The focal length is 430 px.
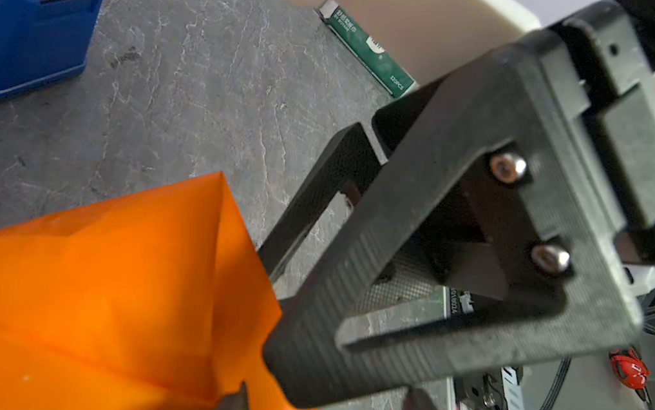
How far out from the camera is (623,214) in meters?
0.098

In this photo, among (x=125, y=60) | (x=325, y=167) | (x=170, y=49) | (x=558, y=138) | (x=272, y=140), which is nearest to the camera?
(x=558, y=138)

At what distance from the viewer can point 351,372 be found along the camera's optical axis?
0.302ft

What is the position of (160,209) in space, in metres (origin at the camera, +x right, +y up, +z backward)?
(-0.043, -0.001, -0.111)

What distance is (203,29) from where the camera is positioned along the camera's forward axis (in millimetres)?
359

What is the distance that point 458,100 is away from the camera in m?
0.092

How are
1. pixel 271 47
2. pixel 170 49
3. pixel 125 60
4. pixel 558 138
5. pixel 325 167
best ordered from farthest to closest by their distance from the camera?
pixel 271 47 > pixel 170 49 > pixel 125 60 > pixel 325 167 > pixel 558 138

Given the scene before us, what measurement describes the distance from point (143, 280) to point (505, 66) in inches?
3.57

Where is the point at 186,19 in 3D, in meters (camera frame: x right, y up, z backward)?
(-0.117, 0.144, -0.347)

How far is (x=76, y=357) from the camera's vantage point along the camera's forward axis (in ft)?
0.291

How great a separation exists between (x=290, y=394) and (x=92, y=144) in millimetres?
215

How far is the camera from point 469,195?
10.4 centimetres

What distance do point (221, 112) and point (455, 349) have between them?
0.280 m

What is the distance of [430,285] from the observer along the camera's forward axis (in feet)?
0.548

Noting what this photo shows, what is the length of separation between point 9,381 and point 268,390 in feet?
0.172

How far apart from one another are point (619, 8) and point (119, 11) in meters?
0.310

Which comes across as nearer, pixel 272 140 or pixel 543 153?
pixel 543 153

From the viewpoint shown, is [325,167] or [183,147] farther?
[183,147]

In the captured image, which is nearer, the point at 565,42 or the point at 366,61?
the point at 565,42

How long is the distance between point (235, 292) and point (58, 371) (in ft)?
0.132

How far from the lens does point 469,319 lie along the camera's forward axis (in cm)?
10.0

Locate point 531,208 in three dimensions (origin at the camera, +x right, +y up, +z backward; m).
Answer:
(0.043, 0.000, -0.094)

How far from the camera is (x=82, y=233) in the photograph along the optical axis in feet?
0.324
